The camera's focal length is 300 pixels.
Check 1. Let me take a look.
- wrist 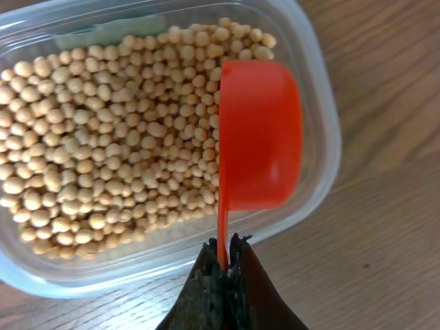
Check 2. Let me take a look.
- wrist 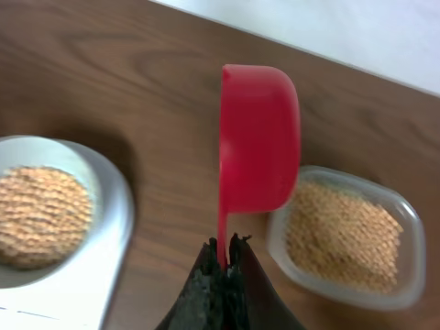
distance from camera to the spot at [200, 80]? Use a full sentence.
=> The image puts the spot at [200, 80] at a depth of 39.8 cm.
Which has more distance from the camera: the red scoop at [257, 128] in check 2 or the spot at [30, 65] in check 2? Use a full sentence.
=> When the spot at [30, 65] in check 2 and the red scoop at [257, 128] in check 2 are compared by camera distance, the farther is the spot at [30, 65] in check 2.
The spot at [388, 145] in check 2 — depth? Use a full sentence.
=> The spot at [388, 145] in check 2 sits 43.3 cm from the camera.
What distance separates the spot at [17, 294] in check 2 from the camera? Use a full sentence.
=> The spot at [17, 294] in check 2 appears at a camera distance of 26.2 cm.
